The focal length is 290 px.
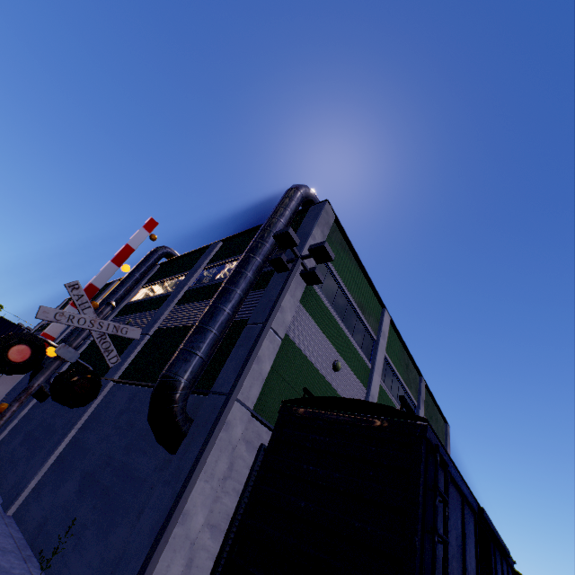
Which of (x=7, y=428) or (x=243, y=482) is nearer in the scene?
(x=243, y=482)

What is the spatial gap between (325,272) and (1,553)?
13089 millimetres

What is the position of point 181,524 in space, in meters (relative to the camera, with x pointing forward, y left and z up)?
(6.28, 2.30, -5.17)

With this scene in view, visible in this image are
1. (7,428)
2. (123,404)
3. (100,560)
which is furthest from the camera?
(7,428)

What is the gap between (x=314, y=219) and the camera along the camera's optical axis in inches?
514

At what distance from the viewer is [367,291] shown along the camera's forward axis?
1666 centimetres

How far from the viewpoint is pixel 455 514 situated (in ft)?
17.8

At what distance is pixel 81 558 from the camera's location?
689 centimetres

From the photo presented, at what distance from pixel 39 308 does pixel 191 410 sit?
4.87 m

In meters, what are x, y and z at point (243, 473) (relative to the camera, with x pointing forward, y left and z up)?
(7.99, 1.24, -5.16)

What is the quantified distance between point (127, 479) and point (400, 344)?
55.8ft

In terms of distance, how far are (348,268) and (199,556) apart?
12.3 meters

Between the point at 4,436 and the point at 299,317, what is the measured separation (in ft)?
57.5

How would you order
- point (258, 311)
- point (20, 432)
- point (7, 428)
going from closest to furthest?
point (258, 311)
point (20, 432)
point (7, 428)

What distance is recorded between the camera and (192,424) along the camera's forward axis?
7.79 metres

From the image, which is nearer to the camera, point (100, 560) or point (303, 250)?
point (100, 560)

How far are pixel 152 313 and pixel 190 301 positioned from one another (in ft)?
11.3

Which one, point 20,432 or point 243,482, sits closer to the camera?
point 243,482

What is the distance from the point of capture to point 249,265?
10.5 m

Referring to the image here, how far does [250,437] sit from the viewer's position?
8.37 meters

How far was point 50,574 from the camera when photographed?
7.05 m

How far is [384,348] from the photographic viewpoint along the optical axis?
16.8 metres

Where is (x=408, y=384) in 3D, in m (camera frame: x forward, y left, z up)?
(19.88, -8.35, -6.68)
